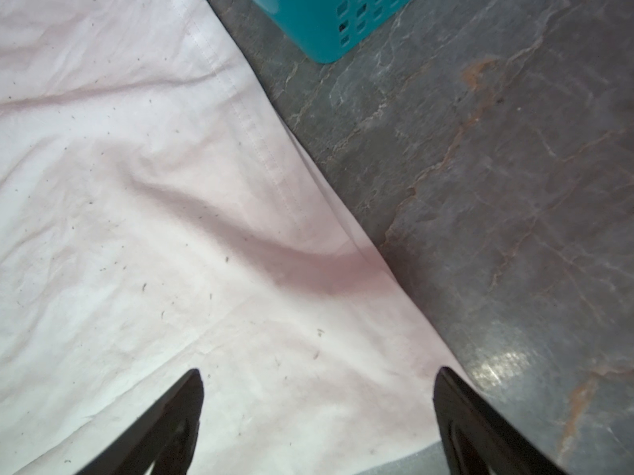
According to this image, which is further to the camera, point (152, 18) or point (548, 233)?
point (152, 18)

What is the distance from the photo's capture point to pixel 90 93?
22.3 cm

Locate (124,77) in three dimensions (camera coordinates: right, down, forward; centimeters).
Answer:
(-15.5, -12.1, 21.3)

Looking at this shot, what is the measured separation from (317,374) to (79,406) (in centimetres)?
19.6

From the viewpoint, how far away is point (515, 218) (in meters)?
0.139

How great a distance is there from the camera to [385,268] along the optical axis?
15.5cm

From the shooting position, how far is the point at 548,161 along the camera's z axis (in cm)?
13.6

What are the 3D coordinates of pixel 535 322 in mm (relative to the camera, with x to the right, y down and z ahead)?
(108, 39, 135)

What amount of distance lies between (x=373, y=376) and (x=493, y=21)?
0.643ft

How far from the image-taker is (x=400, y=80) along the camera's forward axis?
157mm

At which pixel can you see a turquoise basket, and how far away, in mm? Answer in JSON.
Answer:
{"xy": [322, 28], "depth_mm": 131}

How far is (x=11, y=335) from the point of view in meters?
0.233

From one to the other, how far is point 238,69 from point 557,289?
0.740 feet

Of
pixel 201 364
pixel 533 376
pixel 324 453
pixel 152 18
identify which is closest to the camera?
pixel 533 376

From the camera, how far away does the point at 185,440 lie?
0.282 ft

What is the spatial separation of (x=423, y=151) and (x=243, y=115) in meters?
0.120

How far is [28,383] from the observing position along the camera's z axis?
0.736 feet

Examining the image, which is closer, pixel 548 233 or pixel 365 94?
pixel 548 233
